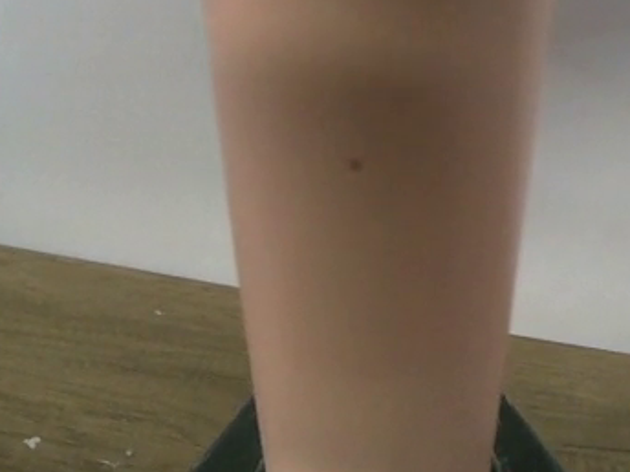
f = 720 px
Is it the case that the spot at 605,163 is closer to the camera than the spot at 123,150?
yes
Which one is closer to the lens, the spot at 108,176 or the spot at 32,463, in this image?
spot at 32,463
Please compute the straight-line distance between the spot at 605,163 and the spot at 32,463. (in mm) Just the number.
393
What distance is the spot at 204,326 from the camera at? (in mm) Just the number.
545
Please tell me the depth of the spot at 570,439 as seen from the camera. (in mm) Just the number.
444
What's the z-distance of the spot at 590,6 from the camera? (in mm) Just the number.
365
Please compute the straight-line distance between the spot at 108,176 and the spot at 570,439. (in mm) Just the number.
377
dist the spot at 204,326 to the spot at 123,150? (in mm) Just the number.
143
